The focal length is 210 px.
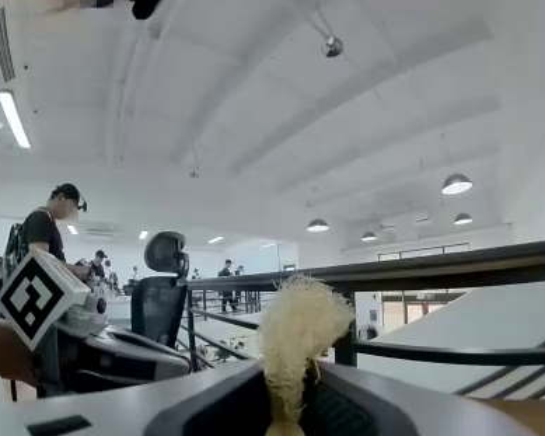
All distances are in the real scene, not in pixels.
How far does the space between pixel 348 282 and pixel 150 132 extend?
167.98 inches

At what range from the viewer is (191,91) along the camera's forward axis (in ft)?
9.724

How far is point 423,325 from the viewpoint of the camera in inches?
57.75

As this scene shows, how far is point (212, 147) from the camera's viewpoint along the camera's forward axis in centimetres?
452.8

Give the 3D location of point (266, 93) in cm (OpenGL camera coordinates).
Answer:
(-10.9, 203.3, -328.2)

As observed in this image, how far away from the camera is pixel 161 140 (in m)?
3.873

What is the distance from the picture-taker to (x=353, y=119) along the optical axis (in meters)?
3.707

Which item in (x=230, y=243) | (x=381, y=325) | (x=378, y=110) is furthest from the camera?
(x=381, y=325)

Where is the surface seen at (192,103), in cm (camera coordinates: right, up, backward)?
(-127.2, 186.1, -318.3)

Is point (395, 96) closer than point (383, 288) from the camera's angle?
No

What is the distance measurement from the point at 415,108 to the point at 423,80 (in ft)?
2.114

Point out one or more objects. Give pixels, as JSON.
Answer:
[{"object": "scrubber", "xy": [299, 317]}]

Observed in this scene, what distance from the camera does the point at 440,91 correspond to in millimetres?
2712

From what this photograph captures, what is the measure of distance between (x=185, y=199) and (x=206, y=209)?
1.836ft

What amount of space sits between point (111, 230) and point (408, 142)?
275.54 inches

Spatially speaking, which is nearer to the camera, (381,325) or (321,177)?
(321,177)

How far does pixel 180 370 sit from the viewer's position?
16.2 cm

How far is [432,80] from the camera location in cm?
256.5
